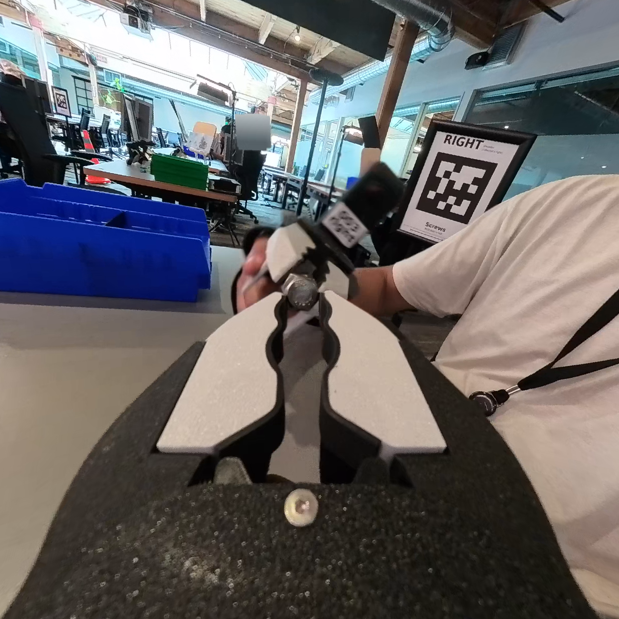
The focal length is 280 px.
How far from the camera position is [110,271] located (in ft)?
1.181

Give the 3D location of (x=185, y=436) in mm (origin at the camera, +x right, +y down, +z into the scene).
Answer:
(-29, 30, 64)

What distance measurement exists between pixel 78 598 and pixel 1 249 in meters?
0.435

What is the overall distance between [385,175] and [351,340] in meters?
0.202

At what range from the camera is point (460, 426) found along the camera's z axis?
0.220 feet

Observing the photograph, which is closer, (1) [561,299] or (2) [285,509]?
(2) [285,509]

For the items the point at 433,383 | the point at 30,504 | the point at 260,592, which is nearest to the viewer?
the point at 260,592

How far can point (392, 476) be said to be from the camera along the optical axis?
0.205 ft

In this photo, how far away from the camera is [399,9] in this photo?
2.996 metres

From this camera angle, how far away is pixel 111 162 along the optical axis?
5.672 feet

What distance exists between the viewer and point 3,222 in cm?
29.8

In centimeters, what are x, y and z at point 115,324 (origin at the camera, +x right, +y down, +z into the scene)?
(-23.7, 1.8, 33.4)

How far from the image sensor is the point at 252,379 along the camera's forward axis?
79 millimetres

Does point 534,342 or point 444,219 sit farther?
point 444,219

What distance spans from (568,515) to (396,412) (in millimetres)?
363

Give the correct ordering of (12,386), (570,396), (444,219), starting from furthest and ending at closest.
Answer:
(444,219), (570,396), (12,386)

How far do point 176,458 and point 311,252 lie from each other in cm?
20.8

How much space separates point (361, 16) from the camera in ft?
10.901

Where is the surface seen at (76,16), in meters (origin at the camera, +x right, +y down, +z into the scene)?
(-4.060, -5.092, 4.868)

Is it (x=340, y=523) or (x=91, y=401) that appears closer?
(x=340, y=523)

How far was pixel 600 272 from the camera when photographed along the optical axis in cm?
31.8

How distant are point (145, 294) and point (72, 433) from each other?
225 millimetres
